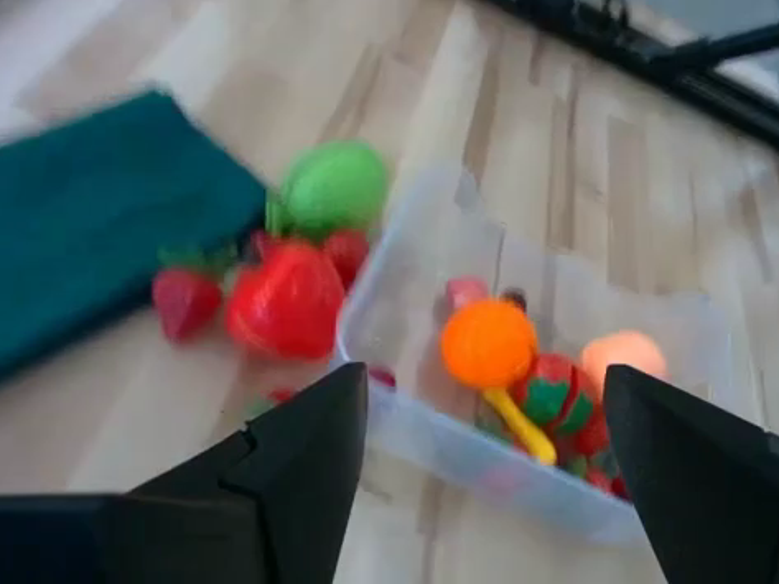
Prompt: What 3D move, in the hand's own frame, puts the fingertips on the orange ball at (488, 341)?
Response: 15 mm to the right, then 64 mm down, then 158 mm forward

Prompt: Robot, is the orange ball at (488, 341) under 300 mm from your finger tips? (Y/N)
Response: Y

